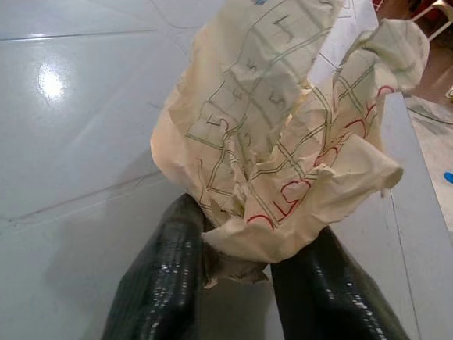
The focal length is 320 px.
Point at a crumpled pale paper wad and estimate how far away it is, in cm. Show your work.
Pixel: (276, 125)
Edges: (159, 117), (402, 170)
Size in pixels = sqrt((402 - 159)^2 + (170 - 117)^2) = 249 px
True size ≈ 7.0 cm
Distance from the camera = focal length * true size / size in pixels = 320 * 7.0 / 249 = 9.0 cm
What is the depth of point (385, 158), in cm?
7.2
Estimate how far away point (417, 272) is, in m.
0.133
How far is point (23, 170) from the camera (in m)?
0.105
